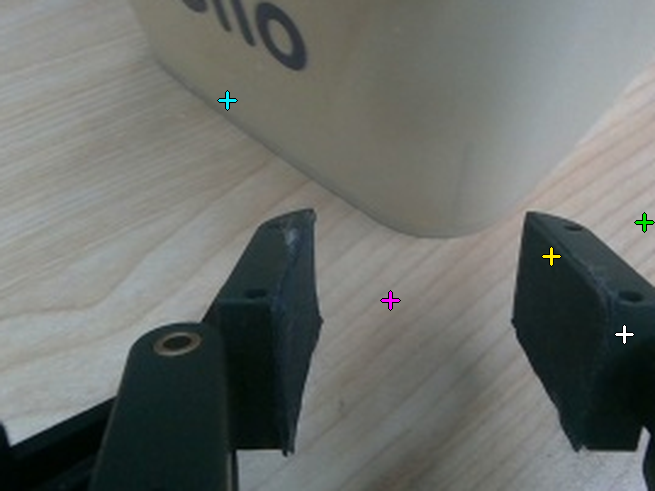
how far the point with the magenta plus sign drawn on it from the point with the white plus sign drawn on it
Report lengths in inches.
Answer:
2.6 in
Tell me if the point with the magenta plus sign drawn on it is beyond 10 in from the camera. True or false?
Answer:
False
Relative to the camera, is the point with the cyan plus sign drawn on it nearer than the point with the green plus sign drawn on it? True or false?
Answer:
False
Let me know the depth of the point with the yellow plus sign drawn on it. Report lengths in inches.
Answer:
3.4 in
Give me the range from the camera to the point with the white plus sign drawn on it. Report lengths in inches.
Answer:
2.7 in
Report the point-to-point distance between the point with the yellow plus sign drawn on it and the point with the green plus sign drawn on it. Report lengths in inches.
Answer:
2.7 in
